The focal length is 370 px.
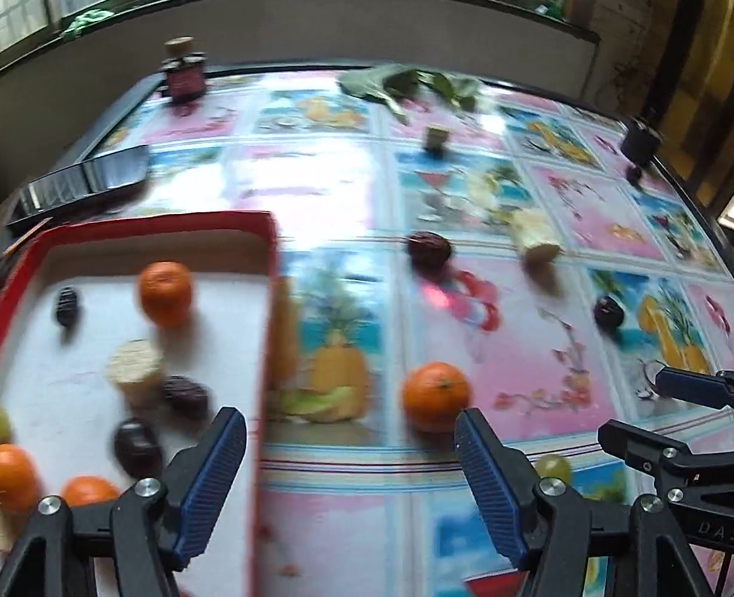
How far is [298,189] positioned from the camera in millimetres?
280

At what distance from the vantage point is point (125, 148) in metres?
0.299

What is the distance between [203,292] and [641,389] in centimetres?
29.2

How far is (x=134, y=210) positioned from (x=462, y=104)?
0.392 metres

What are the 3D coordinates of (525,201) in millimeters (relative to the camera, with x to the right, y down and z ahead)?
(140, -86, 298)

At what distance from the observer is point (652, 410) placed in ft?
0.603

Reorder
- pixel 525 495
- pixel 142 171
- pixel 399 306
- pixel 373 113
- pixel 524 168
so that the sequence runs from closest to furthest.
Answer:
1. pixel 525 495
2. pixel 399 306
3. pixel 142 171
4. pixel 524 168
5. pixel 373 113

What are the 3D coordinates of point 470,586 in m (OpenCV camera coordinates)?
(0.049, 0.129, 0.126)

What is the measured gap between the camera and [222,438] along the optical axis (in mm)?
92

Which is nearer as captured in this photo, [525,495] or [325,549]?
[525,495]

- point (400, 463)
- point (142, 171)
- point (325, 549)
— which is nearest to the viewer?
point (325, 549)

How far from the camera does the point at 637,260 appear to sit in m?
0.270

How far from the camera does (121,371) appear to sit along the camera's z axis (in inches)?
5.88

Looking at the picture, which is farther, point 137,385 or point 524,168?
point 524,168

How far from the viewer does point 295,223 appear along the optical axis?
0.839 ft

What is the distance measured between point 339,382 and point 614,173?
16.73 inches

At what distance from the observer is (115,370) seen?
0.150 metres

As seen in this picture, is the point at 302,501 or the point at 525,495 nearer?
the point at 525,495

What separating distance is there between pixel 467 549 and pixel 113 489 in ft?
0.531

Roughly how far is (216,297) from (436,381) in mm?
135

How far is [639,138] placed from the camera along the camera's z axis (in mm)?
382

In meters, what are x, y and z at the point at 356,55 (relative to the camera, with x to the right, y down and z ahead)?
(-0.025, -0.779, 1.002)

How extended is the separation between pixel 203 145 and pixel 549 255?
1.065 feet
